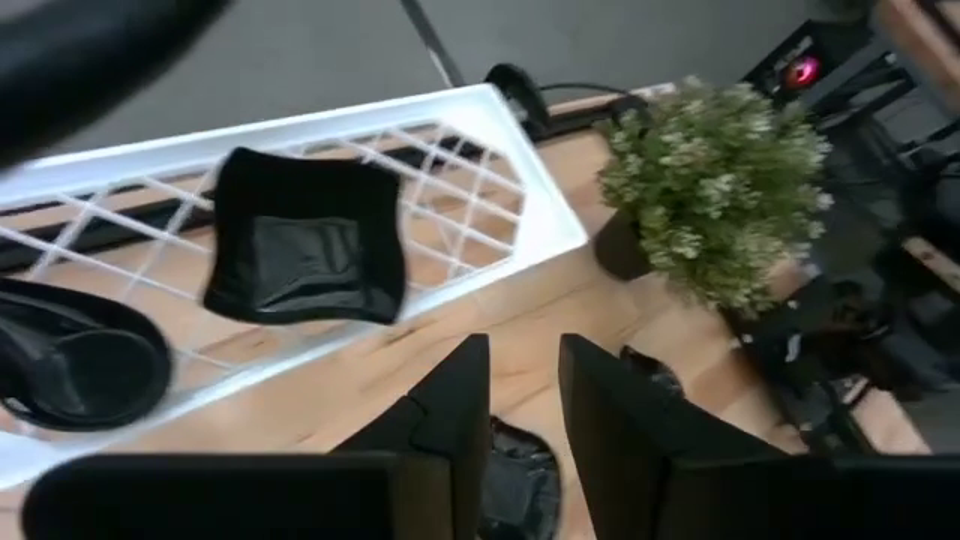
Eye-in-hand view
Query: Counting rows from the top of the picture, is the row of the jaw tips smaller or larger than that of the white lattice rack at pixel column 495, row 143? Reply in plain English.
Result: The row number is larger for the jaw tips.
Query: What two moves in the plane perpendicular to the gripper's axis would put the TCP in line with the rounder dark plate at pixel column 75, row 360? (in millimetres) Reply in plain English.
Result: The alignment correction needed for the rounder dark plate at pixel column 75, row 360 in the gripper's frame is 170 millimetres to the left and 41 millimetres down.
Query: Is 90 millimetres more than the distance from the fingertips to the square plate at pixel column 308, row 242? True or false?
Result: False
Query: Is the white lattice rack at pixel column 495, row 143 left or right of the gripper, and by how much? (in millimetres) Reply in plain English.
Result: To line the gripper up with the white lattice rack, it needs to move 2 millimetres to the left.
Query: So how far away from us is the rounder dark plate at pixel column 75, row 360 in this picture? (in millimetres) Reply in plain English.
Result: The camera is separated from the rounder dark plate at pixel column 75, row 360 by 189 millimetres.
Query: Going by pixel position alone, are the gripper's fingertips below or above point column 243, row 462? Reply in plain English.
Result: In the image, the gripper's fingertips are above point column 243, row 462.
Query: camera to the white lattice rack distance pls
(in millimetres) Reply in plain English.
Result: The camera sees the white lattice rack at a depth of 348 millimetres.
